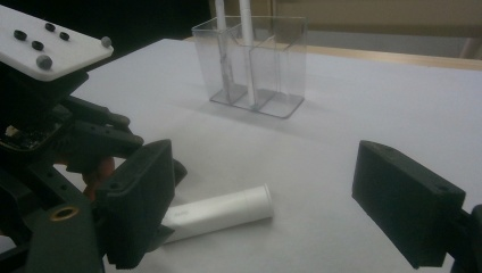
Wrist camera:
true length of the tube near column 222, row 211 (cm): 8
